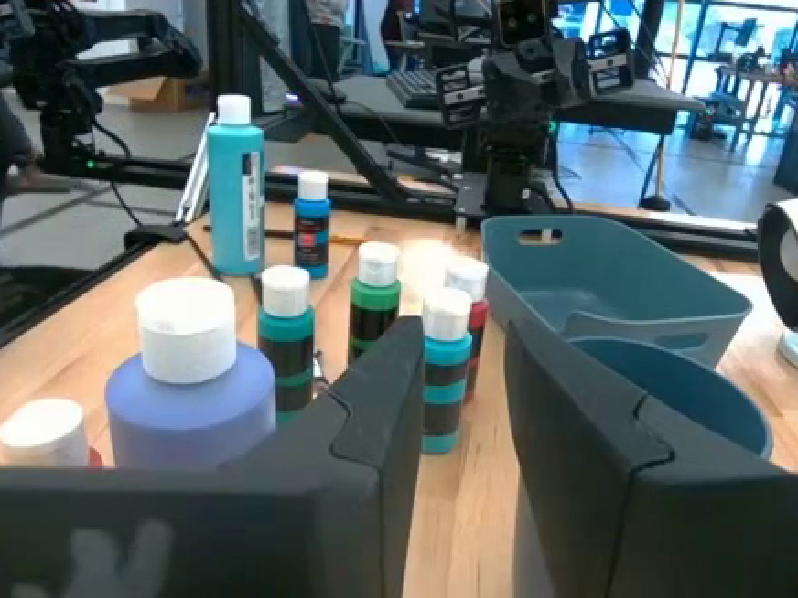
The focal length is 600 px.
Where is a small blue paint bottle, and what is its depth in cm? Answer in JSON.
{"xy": [313, 205], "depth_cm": 54.0}
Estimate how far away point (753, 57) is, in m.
4.31
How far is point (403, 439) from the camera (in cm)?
7.7
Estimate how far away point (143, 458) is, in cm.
17.8
